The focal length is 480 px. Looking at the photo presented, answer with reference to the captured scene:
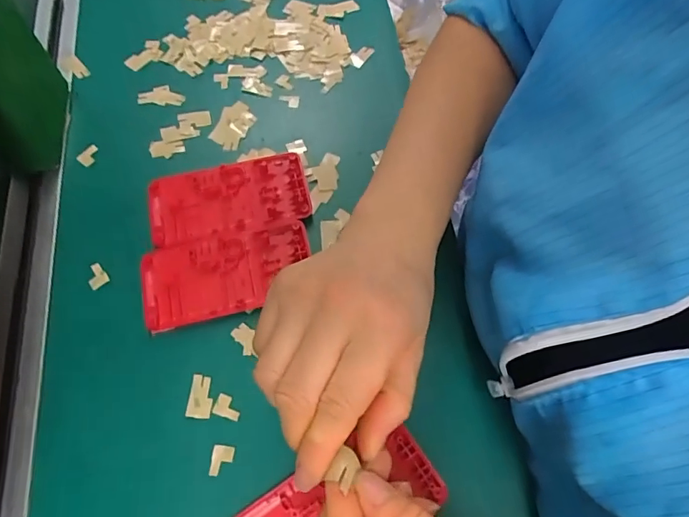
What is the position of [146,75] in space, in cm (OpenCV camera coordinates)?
(-18.1, -16.6, 43.6)

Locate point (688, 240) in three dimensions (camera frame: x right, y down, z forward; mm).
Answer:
(127, -7, 182)

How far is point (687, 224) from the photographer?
18.5 centimetres

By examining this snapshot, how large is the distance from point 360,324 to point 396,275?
38 mm

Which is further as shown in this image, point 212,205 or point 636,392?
point 212,205

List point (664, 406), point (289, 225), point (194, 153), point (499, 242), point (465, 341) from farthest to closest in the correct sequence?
1. point (194, 153)
2. point (289, 225)
3. point (465, 341)
4. point (499, 242)
5. point (664, 406)

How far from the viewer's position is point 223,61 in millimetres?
449

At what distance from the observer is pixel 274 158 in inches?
15.45

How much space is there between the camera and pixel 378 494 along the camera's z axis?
0.197m

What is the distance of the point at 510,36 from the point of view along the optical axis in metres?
0.304

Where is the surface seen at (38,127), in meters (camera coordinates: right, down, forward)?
(-0.234, -0.100, 0.364)

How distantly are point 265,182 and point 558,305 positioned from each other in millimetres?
249

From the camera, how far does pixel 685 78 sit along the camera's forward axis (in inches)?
7.58

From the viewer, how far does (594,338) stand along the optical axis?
0.636 ft

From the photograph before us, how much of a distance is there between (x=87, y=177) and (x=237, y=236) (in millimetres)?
143

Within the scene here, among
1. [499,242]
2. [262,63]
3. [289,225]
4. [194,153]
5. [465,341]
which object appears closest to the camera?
[499,242]

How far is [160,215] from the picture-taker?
37.1cm

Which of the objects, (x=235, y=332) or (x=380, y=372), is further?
(x=235, y=332)

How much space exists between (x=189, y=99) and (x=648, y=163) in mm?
361

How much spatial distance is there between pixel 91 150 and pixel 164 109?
0.071m

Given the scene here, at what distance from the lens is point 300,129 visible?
0.416 m

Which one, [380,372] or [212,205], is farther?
[212,205]

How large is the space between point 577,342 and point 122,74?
432 millimetres
